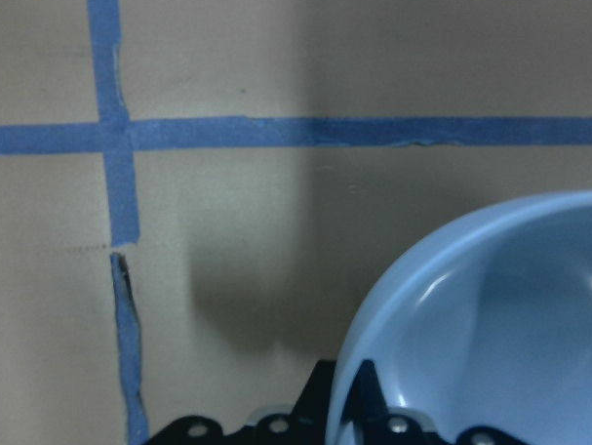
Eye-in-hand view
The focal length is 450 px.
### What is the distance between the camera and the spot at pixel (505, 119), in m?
About 0.162 metres.

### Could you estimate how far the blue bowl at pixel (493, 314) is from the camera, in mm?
About 179 millimetres.

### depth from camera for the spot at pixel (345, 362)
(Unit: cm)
About 13.9 centimetres.

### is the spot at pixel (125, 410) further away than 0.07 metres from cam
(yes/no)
Yes.

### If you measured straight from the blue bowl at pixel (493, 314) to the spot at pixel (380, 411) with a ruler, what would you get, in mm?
About 84 millimetres.

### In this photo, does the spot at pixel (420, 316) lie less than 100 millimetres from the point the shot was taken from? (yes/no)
No.

